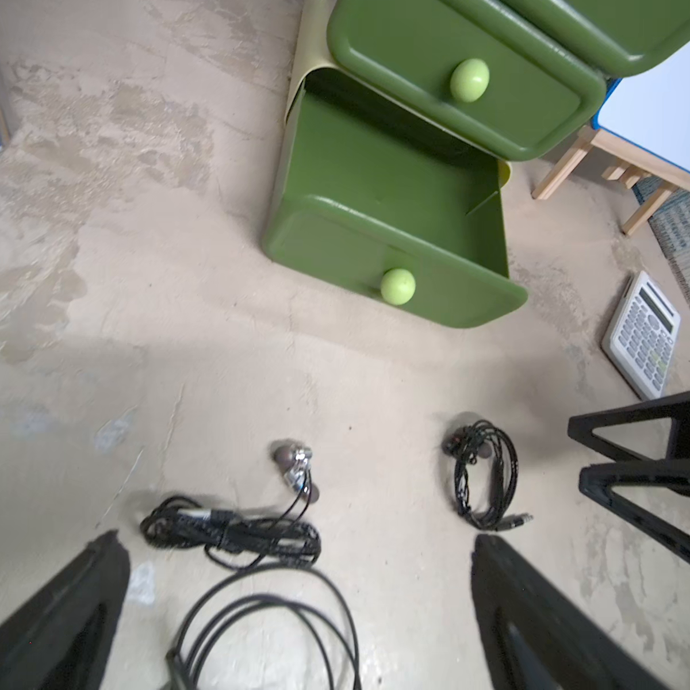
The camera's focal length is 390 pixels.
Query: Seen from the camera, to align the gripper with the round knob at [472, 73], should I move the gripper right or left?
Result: Right
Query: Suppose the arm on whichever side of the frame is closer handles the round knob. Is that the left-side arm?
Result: No
